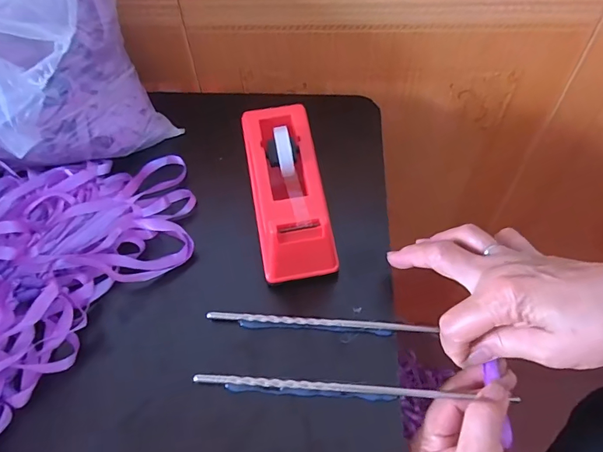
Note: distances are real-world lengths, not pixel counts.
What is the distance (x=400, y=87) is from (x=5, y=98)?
0.418m

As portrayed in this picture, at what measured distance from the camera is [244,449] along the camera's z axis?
10.64 inches

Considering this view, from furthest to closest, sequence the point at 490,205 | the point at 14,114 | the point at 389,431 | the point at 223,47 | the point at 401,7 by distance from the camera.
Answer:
1. the point at 490,205
2. the point at 223,47
3. the point at 401,7
4. the point at 14,114
5. the point at 389,431

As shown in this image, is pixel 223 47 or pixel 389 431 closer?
pixel 389 431

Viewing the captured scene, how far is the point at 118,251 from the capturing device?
0.374 m

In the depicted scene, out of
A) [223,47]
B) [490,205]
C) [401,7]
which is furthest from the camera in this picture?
[490,205]

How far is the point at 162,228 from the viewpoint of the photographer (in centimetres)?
37.4

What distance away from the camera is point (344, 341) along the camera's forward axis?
1.045 feet

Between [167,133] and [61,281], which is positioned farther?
[167,133]

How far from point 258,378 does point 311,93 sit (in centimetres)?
37.1

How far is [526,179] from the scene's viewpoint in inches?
24.65

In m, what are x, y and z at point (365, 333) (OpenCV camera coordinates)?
(0.049, 0.082, 0.322)

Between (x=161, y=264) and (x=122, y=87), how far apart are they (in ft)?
0.665

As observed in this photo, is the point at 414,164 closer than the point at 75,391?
No

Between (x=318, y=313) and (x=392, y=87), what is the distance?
1.100 ft

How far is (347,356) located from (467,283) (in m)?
0.101

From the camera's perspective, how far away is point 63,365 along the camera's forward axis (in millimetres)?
314

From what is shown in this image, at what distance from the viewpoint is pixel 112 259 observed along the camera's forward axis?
359mm

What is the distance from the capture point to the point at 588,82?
506 millimetres

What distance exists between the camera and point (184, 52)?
20.14 inches

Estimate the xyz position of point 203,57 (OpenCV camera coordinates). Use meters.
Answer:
(-0.119, -0.205, 0.515)

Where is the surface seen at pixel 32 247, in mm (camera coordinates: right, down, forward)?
(-222, 18, 350)

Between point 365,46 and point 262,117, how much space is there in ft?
0.618
